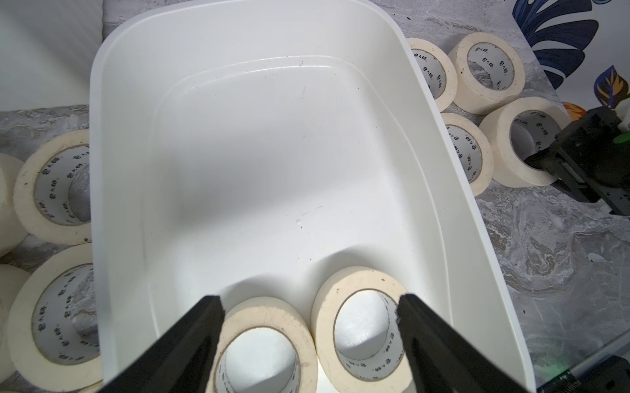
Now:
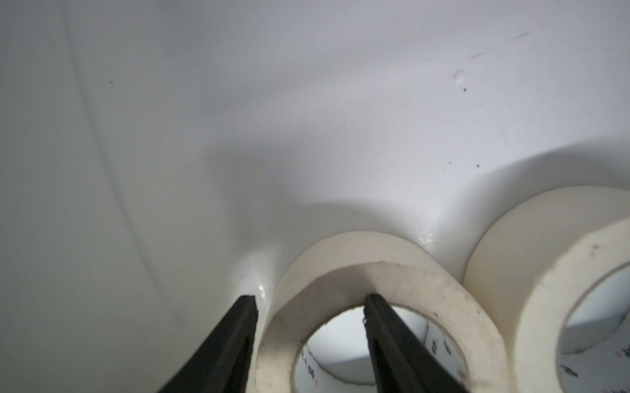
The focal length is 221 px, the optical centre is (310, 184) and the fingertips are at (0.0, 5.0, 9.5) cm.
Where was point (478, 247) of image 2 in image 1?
[315, 298]
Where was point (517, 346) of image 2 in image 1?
[316, 340]
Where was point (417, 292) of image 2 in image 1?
[274, 318]
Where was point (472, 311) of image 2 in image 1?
[297, 325]
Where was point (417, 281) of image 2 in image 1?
[273, 312]
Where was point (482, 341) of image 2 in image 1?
[303, 340]
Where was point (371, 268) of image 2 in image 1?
[254, 309]
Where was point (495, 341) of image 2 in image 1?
[308, 339]
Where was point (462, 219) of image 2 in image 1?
[306, 285]
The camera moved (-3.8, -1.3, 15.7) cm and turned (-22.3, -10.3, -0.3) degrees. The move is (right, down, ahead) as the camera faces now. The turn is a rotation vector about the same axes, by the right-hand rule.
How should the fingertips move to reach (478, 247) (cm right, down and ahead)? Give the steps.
Match in image 1: (315, 298)
Lens distortion: small
Without the rotation = (315, 298) rotated by (22.3, 10.3, 0.3) degrees = (353, 204)
Shift in x = 353 - 478 = -125 px
Pixels from centre = 353 - 310 = 43 px
Depth = (focal length * move right - pixels from centre * move ahead) / shift = (221 * (-3.8) - 43 * 15.7) / (-125) = (-839.8 - 675.1) / (-125) = -1514.9 / (-125) = 12.1 cm
Right of the camera ~ 9.2 cm
Down from the camera ~ 3.3 cm
From the fingertips = (right, down, depth) - fingertips = (9.2, 3.3, 12.1) - (0.0, 5.0, 9.5) = (9.2, -1.7, 2.6) cm
Between the fingers? no
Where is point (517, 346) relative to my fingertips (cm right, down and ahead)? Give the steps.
Match in image 1: (316, 340)
Lens distortion: small
Without the rotation = (316, 340) rotated by (22.3, 10.3, 0.3) degrees = (352, 236)
Shift in x = 352 - 517 = -165 px
Pixels from centre = 352 - 310 = 42 px
Depth = (focal length * move right - pixels from centre * move ahead) / shift = (221 * (-3.8) - 42 * 15.7) / (-165) = (-839.8 - 659.4) / (-165) = -1499.2 / (-165) = 9.1 cm
Right of the camera ~ 8.5 cm
Down from the camera ~ 6.3 cm
From the fingertips = (right, down, depth) - fingertips = (8.5, 6.3, 9.1) - (0.0, 5.0, 9.5) = (8.5, 1.3, -0.4) cm
Between the fingers? no
